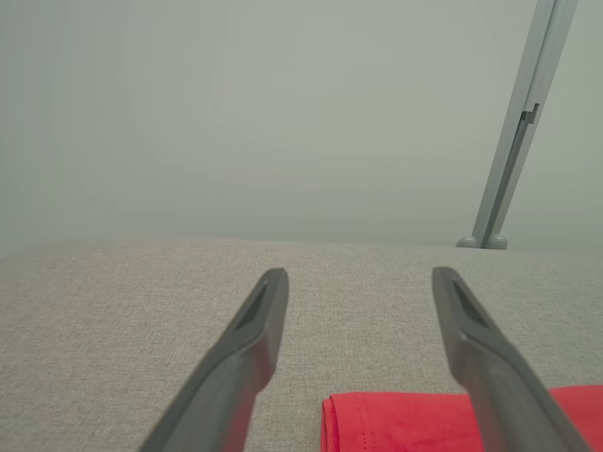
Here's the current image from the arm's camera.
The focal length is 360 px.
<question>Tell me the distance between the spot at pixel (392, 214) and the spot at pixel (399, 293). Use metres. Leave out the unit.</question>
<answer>0.395</answer>
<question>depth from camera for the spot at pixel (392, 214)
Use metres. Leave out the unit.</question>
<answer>0.684</answer>
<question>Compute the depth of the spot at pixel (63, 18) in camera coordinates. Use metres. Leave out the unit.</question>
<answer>0.581</answer>
